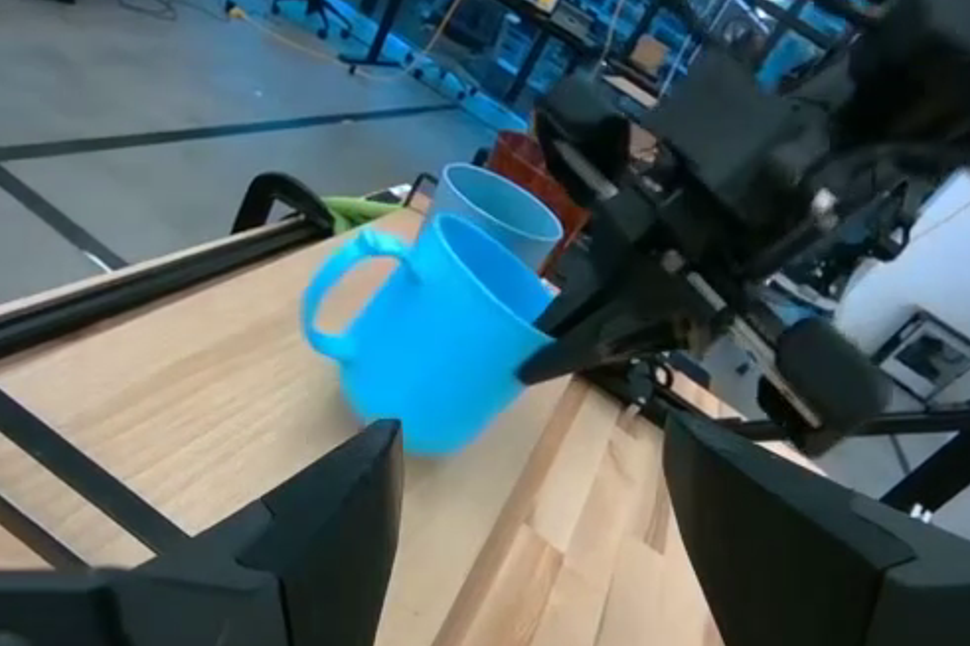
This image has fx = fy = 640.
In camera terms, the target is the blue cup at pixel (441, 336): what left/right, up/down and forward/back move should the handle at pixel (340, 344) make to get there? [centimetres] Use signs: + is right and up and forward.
[4.5, 0.4, -1.3]

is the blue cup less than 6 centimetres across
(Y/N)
N.

